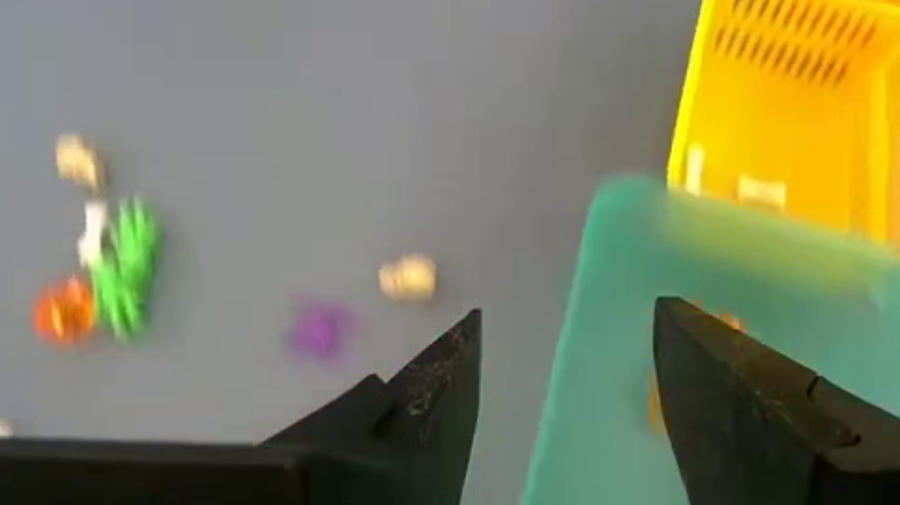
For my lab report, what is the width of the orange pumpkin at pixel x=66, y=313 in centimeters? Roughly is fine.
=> 2cm
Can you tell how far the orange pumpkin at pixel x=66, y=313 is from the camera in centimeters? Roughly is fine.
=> 25cm
